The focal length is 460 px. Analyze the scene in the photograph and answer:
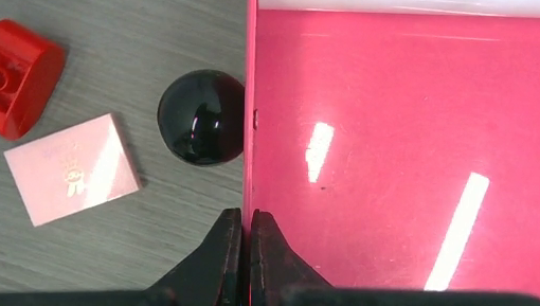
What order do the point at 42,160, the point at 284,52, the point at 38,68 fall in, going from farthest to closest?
the point at 42,160 > the point at 38,68 > the point at 284,52

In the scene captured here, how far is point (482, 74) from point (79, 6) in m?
0.23

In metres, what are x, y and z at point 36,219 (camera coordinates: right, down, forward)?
(-0.149, 0.042, 0.283)

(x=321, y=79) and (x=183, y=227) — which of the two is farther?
(x=183, y=227)

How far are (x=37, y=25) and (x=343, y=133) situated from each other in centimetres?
21.4

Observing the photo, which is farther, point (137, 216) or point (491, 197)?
point (137, 216)

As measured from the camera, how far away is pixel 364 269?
0.19 meters

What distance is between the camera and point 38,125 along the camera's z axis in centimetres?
28.8

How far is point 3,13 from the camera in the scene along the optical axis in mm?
282

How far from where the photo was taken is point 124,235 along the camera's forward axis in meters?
0.30

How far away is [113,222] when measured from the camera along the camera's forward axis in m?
0.30

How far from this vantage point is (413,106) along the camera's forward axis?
7.37 inches

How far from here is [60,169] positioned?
282 mm

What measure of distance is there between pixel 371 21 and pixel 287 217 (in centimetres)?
8.5

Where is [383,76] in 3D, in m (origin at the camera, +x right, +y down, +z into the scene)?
(0.045, -0.030, 0.187)

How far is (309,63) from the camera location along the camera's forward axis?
0.609ft

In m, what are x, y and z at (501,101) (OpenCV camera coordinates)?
(0.093, -0.021, 0.189)

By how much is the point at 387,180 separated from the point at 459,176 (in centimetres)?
2.9

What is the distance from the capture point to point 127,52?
0.29m

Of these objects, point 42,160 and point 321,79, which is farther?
point 42,160

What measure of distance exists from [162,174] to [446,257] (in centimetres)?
18.0

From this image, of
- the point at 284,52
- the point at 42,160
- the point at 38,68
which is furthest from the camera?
the point at 42,160

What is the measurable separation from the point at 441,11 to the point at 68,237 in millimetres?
256
